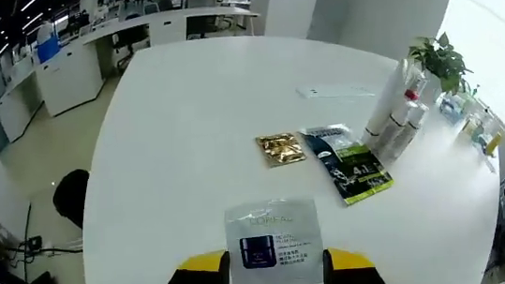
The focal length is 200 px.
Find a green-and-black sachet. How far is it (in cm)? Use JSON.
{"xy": [349, 170], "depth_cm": 29.4}
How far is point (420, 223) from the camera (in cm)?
24.7
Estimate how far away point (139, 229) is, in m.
0.184
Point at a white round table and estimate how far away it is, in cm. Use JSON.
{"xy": [189, 130], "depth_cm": 30.6}
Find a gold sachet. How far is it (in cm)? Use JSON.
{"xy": [280, 149], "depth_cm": 30.6}
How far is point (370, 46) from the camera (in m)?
2.235
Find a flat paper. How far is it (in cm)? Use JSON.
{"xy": [334, 91], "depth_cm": 49.1}
